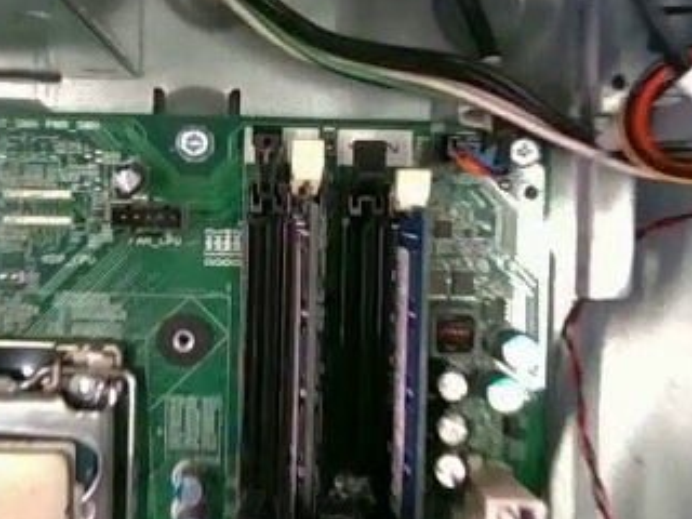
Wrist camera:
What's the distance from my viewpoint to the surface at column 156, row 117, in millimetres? 185 mm
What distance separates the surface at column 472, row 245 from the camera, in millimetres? 195 mm
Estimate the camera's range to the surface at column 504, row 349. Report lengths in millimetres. 191 mm
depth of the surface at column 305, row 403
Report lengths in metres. 0.177 m
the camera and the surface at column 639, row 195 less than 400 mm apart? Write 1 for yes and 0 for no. 1
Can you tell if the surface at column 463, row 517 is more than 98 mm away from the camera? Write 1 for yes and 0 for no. 1
